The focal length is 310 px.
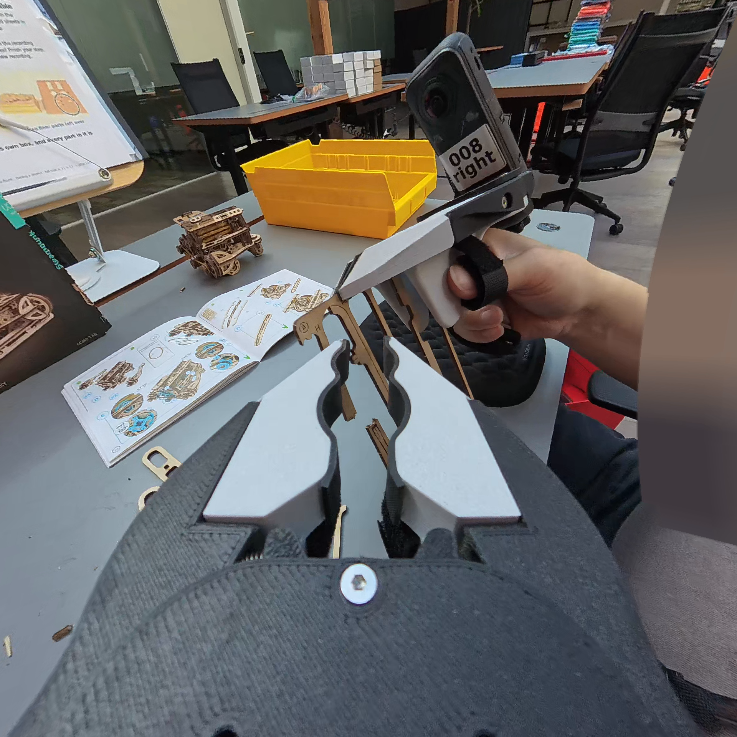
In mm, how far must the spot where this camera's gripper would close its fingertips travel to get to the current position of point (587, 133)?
2284

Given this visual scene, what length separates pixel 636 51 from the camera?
1.399 m

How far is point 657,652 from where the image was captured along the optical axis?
187 mm

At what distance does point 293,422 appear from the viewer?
3.45 inches

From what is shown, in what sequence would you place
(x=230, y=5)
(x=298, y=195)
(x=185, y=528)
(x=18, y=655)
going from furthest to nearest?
(x=230, y=5) → (x=298, y=195) → (x=18, y=655) → (x=185, y=528)

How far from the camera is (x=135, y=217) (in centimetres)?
320.6

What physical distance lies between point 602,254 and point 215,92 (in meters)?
3.055

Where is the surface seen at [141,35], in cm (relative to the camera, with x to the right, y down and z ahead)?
(-242.1, -354.5, 329.2)

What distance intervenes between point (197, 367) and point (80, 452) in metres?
0.116

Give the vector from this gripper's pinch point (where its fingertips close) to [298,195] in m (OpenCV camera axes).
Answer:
(-0.120, -0.282, 0.379)

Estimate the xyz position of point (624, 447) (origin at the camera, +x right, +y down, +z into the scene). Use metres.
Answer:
(0.297, 0.092, 0.359)

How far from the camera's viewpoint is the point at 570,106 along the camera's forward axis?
48.63 inches

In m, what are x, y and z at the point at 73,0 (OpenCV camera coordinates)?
(-2.709, -3.380, 2.843)

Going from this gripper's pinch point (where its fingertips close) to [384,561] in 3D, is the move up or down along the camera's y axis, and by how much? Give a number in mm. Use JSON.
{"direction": "down", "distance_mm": 47}

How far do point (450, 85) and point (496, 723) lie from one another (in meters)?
0.267

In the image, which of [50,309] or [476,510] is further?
[50,309]

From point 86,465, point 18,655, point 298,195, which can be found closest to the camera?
point 18,655

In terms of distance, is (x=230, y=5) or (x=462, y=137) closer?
(x=462, y=137)

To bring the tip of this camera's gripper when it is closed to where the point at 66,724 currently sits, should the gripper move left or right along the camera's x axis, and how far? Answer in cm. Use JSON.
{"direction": "left", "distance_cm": 3.7}

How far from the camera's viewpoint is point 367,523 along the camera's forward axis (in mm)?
211

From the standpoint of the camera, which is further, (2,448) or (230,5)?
(230,5)

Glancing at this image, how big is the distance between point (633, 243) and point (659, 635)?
2.451 meters

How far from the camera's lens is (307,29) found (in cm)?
467.3

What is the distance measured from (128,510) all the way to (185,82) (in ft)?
10.487

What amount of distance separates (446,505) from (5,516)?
1.136ft

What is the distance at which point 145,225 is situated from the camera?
2.976m

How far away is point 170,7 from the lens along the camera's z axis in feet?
11.068
